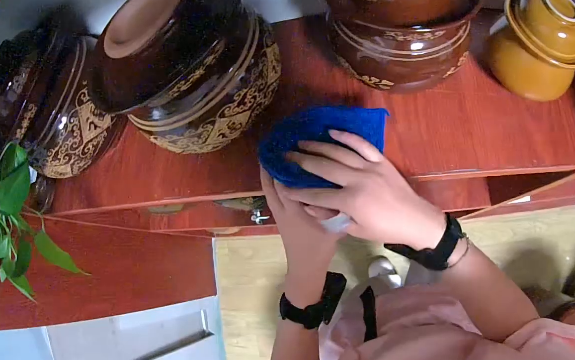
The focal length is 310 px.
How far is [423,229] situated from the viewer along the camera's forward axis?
270 millimetres

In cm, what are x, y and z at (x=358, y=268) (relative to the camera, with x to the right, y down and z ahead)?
(31.1, 39.0, 129.2)

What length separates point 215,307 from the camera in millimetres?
1535

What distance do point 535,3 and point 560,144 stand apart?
0.697 ft

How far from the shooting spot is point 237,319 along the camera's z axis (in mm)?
1492

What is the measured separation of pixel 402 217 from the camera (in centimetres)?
27.2

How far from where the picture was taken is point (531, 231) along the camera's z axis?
3.522ft

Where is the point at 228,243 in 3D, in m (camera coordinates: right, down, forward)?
(-0.302, 0.315, 1.503)

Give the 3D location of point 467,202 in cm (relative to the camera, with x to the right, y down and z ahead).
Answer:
(50.4, 5.8, 75.4)

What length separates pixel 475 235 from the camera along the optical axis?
46.81 inches

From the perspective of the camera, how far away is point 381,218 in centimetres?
27.6

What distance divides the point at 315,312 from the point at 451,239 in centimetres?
20.8

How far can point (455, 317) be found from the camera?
15.16 inches

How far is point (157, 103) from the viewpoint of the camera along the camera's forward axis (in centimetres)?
25.3
